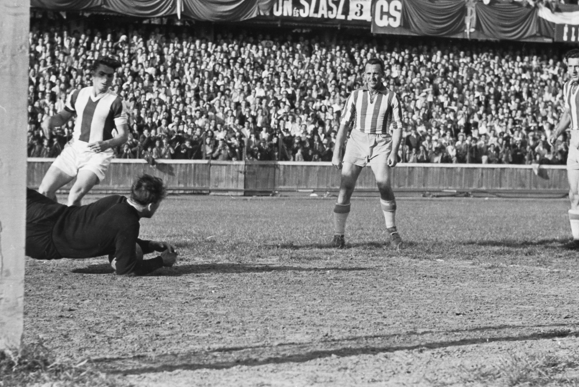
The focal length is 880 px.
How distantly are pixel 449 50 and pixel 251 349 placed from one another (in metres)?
30.2

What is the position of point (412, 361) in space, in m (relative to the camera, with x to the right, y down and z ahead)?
(0.60, 0.82, 4.31)

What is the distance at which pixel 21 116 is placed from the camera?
4.00m

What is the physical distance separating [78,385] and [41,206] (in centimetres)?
348

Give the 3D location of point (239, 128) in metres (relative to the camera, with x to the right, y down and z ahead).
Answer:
(-1.42, -1.86, 25.24)

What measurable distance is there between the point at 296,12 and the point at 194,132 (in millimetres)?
8337

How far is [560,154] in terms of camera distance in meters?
28.2

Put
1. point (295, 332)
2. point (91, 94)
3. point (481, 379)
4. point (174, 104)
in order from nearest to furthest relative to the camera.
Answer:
1. point (481, 379)
2. point (295, 332)
3. point (91, 94)
4. point (174, 104)

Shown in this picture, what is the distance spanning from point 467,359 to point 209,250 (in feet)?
16.7

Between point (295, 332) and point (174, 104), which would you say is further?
point (174, 104)

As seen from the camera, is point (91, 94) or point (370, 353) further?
point (91, 94)

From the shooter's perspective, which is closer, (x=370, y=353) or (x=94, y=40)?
(x=370, y=353)

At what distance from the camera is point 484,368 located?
164 inches

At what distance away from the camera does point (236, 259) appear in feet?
28.0

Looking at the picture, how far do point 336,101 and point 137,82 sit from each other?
6.19m

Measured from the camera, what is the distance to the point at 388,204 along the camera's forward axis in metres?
10.2

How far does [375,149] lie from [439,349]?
569cm

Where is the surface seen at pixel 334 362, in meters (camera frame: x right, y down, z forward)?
(0.22, 0.82, 4.26)

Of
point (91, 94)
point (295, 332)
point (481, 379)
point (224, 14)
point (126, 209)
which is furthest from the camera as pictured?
point (224, 14)

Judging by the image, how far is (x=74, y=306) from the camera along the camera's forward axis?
18.6 ft

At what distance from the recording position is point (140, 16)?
28821mm

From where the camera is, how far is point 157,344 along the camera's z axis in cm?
457

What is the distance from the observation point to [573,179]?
1038 cm
